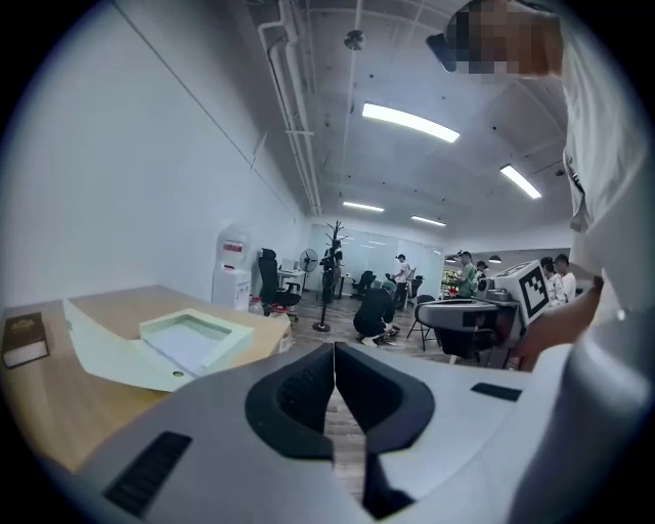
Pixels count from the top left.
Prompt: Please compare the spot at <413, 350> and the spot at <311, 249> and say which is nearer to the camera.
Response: spot at <413, 350>

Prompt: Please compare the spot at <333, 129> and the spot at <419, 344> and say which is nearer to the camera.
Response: spot at <419, 344>

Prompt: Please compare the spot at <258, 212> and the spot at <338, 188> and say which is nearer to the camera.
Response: spot at <258, 212>

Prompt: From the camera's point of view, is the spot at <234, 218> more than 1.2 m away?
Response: Yep

